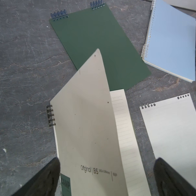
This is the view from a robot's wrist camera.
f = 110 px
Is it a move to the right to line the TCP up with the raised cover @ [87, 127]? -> no
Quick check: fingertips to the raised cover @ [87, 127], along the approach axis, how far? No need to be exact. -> 4 cm
